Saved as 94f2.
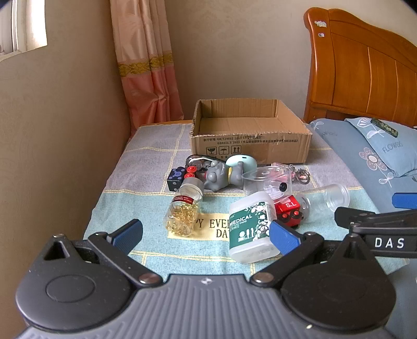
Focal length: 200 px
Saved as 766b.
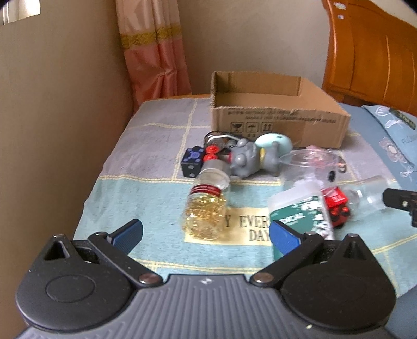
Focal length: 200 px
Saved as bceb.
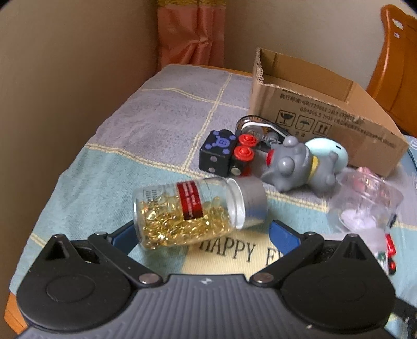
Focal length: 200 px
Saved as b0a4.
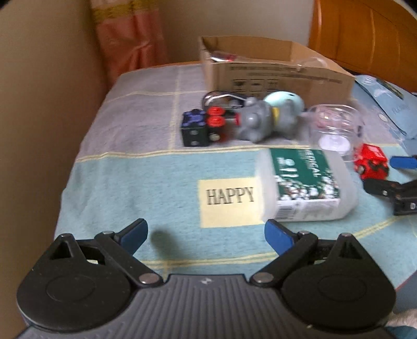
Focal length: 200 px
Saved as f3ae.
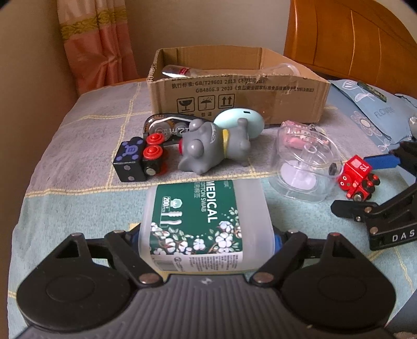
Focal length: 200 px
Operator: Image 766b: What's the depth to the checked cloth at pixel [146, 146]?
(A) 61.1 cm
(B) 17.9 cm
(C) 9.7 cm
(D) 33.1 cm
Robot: D
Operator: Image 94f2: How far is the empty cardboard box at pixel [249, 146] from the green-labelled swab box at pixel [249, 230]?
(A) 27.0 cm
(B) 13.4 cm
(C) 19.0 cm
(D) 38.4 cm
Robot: C
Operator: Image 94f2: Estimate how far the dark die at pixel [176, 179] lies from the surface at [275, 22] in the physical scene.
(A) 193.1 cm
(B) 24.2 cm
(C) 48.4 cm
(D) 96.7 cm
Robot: D
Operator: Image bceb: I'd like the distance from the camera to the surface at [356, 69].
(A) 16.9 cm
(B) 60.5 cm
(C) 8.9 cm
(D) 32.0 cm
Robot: B
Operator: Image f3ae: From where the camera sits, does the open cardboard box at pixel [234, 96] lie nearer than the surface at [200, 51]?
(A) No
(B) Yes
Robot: B
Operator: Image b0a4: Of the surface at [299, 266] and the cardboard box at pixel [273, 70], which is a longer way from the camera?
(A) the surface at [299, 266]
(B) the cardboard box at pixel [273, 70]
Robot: B
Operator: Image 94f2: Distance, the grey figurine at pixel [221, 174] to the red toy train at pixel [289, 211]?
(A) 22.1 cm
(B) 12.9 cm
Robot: B
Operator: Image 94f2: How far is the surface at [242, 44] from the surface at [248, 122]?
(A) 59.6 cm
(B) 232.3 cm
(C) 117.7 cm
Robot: A
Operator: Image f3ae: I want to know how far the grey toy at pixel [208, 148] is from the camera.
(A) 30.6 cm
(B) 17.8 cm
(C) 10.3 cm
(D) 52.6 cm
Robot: B
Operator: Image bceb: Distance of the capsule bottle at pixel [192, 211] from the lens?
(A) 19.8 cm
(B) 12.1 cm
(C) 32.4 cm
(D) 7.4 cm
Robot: B
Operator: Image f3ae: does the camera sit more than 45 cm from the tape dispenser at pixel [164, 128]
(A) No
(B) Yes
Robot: A
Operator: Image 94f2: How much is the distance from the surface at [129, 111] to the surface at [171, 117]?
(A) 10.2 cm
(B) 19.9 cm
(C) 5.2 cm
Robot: B
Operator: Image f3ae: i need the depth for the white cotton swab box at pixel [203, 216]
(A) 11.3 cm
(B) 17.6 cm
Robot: A
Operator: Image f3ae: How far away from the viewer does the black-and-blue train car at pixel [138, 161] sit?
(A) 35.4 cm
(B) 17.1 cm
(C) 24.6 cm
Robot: B
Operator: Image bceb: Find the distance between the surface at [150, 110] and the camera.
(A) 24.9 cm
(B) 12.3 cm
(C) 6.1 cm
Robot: A
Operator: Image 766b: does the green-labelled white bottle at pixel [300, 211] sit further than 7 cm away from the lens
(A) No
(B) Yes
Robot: B
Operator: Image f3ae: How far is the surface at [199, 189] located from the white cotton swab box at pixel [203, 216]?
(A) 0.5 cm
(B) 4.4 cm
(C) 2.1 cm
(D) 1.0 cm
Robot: C
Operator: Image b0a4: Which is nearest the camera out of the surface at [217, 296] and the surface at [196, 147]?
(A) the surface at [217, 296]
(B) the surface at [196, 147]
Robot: A
